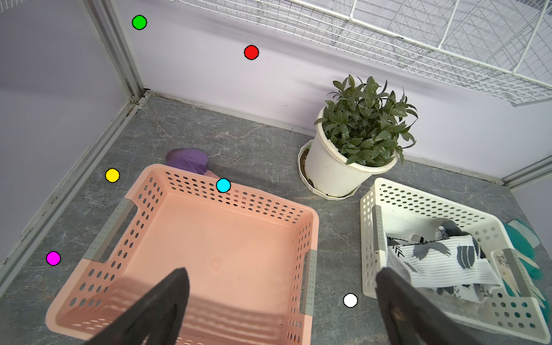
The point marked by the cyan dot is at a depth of 334 mm.
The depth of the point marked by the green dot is 409 mm.
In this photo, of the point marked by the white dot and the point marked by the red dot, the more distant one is the point marked by the red dot.
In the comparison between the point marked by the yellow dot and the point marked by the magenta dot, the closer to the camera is the point marked by the magenta dot.
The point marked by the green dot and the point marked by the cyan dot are 382 mm apart.
